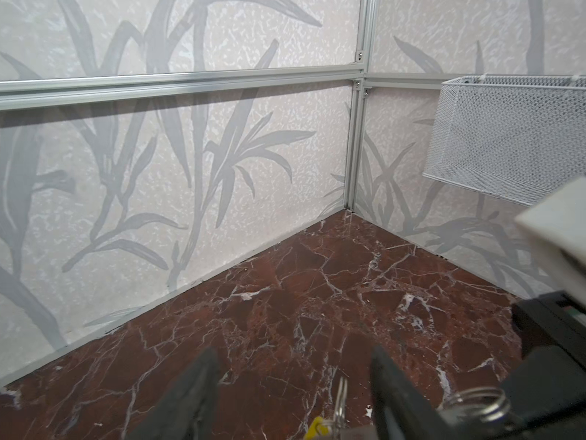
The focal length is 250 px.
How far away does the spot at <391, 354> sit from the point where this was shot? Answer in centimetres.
Close to 42.6 centimetres.
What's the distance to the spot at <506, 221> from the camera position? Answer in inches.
It's roughly 22.2 inches from the lens.
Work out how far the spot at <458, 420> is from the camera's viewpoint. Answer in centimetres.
Its depth is about 6.1 centimetres.
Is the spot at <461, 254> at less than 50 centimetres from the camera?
No.
